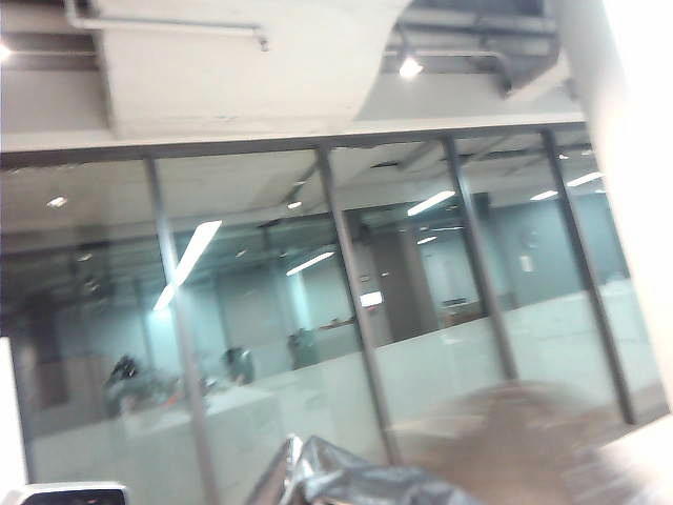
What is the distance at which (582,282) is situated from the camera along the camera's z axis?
390.5 cm

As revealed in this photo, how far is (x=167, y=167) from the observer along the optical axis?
9.056 ft

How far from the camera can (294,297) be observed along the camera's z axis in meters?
3.176

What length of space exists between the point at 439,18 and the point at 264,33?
5.180 ft

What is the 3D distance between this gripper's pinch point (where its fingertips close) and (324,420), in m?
2.964

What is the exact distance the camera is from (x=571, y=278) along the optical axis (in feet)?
12.736

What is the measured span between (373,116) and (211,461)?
2.332m

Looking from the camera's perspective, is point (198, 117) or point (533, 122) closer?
point (198, 117)

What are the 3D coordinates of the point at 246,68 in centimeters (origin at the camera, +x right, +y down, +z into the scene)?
(-44.0, -83.6, 220.3)

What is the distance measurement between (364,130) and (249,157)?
0.781 meters

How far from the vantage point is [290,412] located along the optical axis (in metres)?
2.838

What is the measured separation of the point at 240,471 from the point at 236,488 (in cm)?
8.5

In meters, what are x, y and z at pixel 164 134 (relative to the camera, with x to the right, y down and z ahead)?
(-0.923, -0.606, 2.491)

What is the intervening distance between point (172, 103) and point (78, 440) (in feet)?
5.750

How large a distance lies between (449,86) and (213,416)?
276.2cm

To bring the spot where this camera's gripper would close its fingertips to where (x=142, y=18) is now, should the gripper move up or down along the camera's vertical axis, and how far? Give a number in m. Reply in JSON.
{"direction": "up", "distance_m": 0.901}

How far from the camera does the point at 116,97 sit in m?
2.130

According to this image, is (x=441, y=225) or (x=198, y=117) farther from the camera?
(x=441, y=225)

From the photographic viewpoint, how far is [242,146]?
9.299 feet

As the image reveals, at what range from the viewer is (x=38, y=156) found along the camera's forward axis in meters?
2.367

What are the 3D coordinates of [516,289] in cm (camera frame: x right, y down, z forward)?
(133.2, 29.6, 366.3)

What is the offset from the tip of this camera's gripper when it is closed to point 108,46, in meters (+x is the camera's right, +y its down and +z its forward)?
(-0.894, -0.826, 1.761)

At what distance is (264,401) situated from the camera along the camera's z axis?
2.808 meters

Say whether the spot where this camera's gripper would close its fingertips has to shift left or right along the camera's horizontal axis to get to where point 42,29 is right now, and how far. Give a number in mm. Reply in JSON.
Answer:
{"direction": "left", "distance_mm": 1345}
